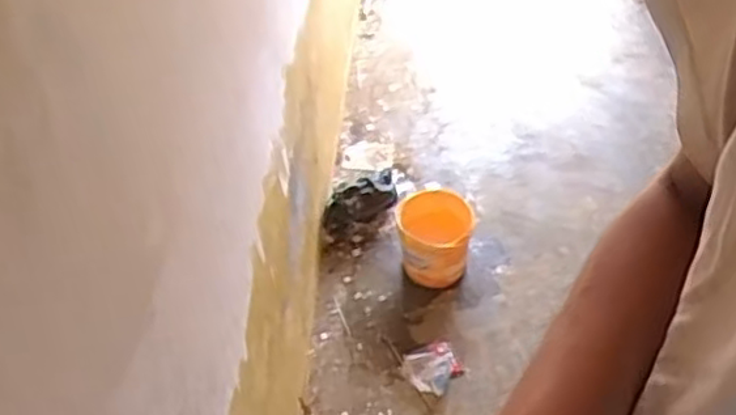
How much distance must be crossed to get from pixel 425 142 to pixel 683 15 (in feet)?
5.262

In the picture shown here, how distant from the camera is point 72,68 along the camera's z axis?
641mm

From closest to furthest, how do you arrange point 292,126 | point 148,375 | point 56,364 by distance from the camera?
point 56,364 → point 148,375 → point 292,126

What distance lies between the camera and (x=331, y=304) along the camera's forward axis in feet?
5.521

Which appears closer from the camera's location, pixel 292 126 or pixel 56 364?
pixel 56 364

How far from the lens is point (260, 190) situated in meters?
1.197

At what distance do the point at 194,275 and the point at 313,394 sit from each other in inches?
28.12

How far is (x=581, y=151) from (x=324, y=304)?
2.459 ft

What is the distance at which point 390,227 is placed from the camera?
1802 mm

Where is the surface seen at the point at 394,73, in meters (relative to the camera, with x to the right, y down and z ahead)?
(0.071, -0.338, 2.102)

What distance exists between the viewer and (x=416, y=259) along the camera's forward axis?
1654 mm

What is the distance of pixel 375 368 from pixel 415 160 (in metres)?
0.546

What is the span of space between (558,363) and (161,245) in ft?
1.650

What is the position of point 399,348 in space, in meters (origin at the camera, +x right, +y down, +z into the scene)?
(0.065, 0.282, 1.625)

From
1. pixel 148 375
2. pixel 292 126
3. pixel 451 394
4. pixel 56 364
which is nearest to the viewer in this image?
pixel 56 364

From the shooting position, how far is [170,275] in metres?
0.830

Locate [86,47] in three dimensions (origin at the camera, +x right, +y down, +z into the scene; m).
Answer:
(-0.219, -0.125, 0.671)

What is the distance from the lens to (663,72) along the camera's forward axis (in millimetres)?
2048

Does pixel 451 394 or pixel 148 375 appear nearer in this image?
pixel 148 375

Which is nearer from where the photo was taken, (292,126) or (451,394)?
(292,126)

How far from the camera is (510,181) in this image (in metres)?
1.906

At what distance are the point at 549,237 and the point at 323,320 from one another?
0.530m

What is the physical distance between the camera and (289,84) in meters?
1.417
